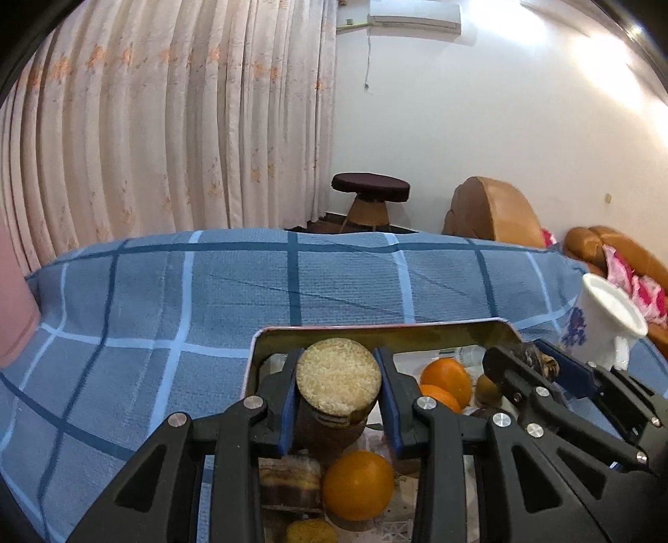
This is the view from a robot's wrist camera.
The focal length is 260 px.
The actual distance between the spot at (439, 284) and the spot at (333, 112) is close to 240 centimeters.
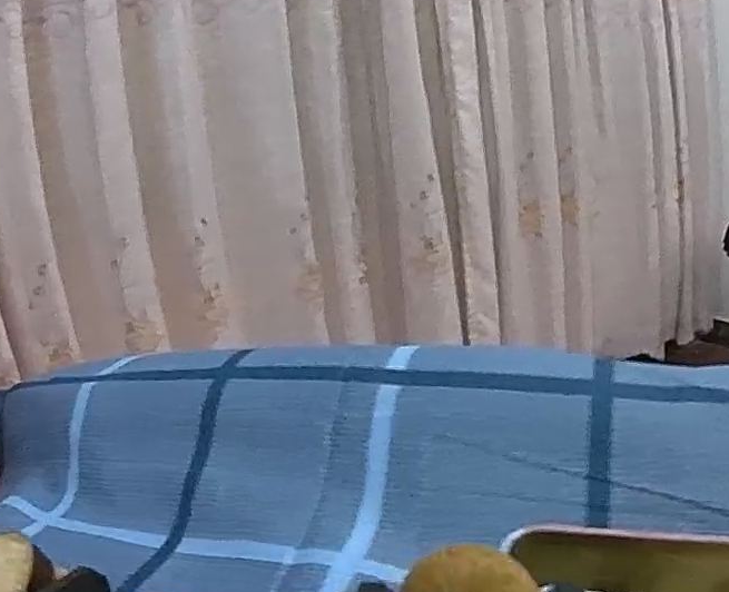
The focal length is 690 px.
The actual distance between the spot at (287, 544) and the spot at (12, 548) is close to 16 centimeters.
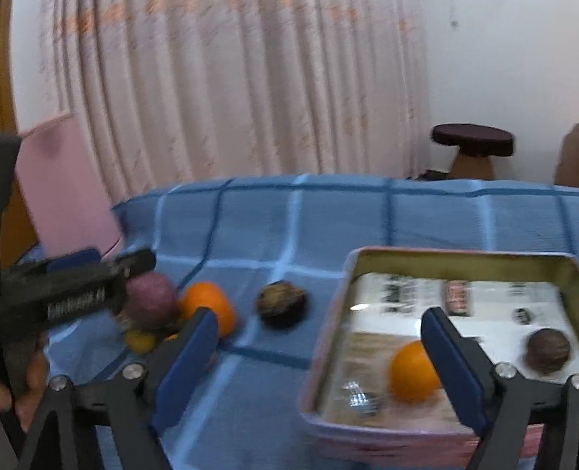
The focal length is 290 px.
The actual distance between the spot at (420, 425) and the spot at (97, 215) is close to 44 centimeters.
